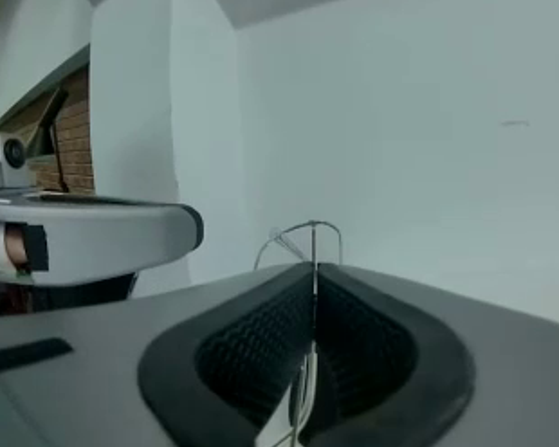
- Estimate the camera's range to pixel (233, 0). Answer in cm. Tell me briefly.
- Relative to the camera, pixel (233, 0) sits at a depth of 53 centimeters.
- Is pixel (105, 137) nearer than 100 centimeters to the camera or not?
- Yes.
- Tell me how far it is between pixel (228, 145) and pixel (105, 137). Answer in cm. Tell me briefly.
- As the crow flies, pixel (228, 145) to pixel (105, 137) is 34 centimeters.
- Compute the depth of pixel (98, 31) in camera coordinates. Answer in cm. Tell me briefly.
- The camera sees pixel (98, 31) at a depth of 58 centimeters.
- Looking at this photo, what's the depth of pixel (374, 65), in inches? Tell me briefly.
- Relative to the camera, pixel (374, 65) sits at a depth of 17 inches.
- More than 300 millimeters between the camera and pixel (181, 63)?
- Yes.
